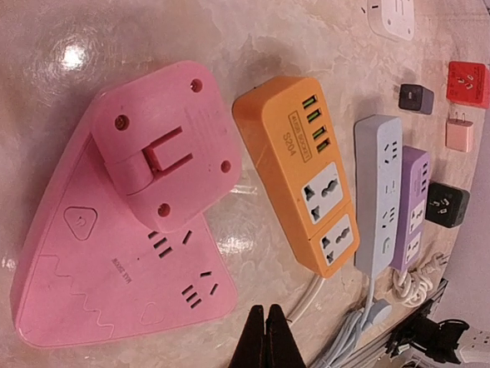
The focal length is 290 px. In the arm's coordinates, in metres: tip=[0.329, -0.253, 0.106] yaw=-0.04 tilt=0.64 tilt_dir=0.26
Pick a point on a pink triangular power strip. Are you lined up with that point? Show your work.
Pink triangular power strip: pixel (100, 277)
Where the gripper would land, going straight down: (189, 241)
Offset right in the picture ≈ -0.050 m
Offset up in the picture ≈ -0.001 m
Picture right, in the arm's axes = (cos(yaw), sin(yaw)) = (cos(-0.04), sin(-0.04)) = (0.999, -0.040)
Picture up, in the arm's axes = (-sin(yaw), cos(yaw)) = (0.040, 0.999)
Move = offset right × picture right + offset up × picture up = -0.050 × (0.999, -0.040) + (-0.001) × (0.040, 0.999) = (-0.050, 0.001) m
Goal = tip + move = (0.329, -0.253) + (-0.050, 0.001) = (0.279, -0.252) m
Distance to move = √((-0.050)² + 0.001²) = 0.050 m
Lined up (within 0.02 m)? 0.050 ≥ 0.02, so no
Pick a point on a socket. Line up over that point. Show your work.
Socket: pixel (378, 132)
Where the gripper would land, going straight down: (189, 241)
Offset right in the picture ≈ 0.167 m
Offset up in the picture ≈ 0.040 m
Picture right, in the arm's axes = (cos(yaw), sin(yaw)) = (cos(-0.04), sin(-0.04)) = (0.999, -0.040)
Picture up, in the arm's axes = (-sin(yaw), cos(yaw)) = (0.040, 0.999)
Move = offset right × picture right + offset up × picture up = 0.167 × (0.999, -0.040) + 0.040 × (0.040, 0.999) = (0.168, 0.033) m
Goal = tip + move = (0.329, -0.253) + (0.168, 0.033) = (0.497, -0.220) m
Distance to move = √(0.168² + 0.033²) = 0.171 m
Lined up already (within 0.02 m)? 0.171 ≥ 0.02, so no
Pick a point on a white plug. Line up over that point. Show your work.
White plug: pixel (390, 7)
Where the gripper would land, going straight down: (189, 241)
Offset right in the picture ≈ 0.202 m
Offset up in the picture ≈ 0.154 m
Picture right, in the arm's axes = (cos(yaw), sin(yaw)) = (cos(-0.04), sin(-0.04)) = (0.999, -0.040)
Picture up, in the arm's axes = (-sin(yaw), cos(yaw)) = (0.040, 0.999)
Move = offset right × picture right + offset up × picture up = 0.202 × (0.999, -0.040) + 0.154 × (0.040, 0.999) = (0.208, 0.146) m
Goal = tip + move = (0.329, -0.253) + (0.208, 0.146) = (0.537, -0.107) m
Distance to move = √(0.208² + 0.146²) = 0.254 m
Lined up already (within 0.02 m)? 0.254 ≥ 0.02, so no
